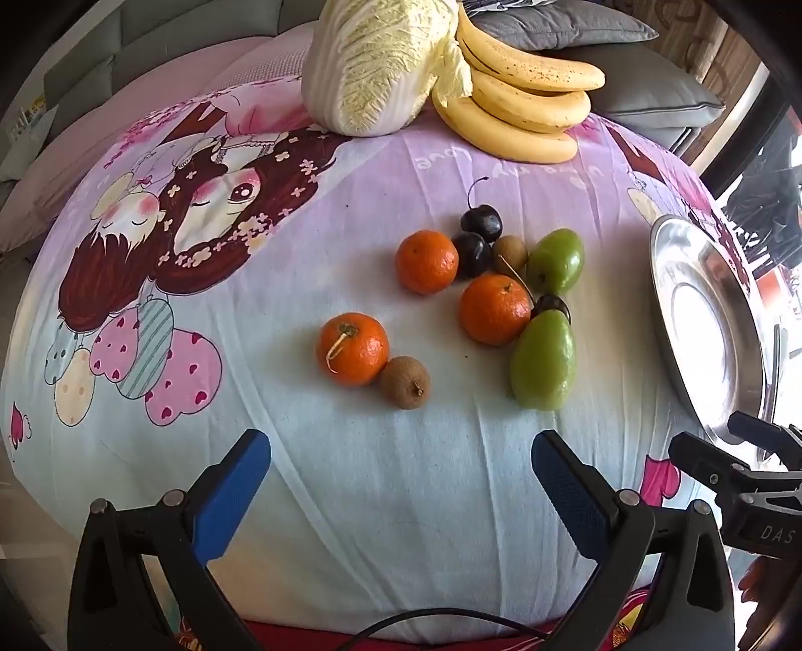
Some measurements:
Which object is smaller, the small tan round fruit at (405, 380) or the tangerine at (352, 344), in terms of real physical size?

The small tan round fruit

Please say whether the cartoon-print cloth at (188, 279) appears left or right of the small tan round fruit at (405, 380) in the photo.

Left

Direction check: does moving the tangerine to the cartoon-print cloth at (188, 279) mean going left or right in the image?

Left

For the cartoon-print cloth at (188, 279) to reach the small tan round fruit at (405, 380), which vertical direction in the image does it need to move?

Down

